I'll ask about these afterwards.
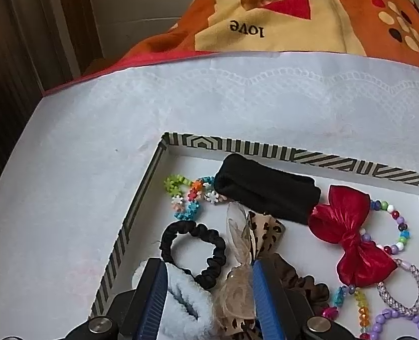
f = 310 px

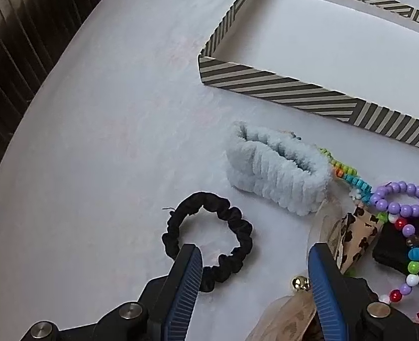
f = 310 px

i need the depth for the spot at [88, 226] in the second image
23.3 centimeters
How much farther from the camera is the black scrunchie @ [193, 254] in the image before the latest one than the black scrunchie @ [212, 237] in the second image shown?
6.3 centimeters
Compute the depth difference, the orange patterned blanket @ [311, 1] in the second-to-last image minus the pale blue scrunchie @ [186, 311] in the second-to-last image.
24.1 centimeters
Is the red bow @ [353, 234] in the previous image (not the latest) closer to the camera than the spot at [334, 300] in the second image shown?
nope
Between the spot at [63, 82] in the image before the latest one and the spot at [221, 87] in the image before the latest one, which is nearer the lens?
the spot at [221, 87] in the image before the latest one
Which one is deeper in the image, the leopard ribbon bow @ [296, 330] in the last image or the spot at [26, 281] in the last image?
the spot at [26, 281] in the last image
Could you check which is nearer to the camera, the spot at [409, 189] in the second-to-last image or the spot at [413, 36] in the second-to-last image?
the spot at [409, 189] in the second-to-last image
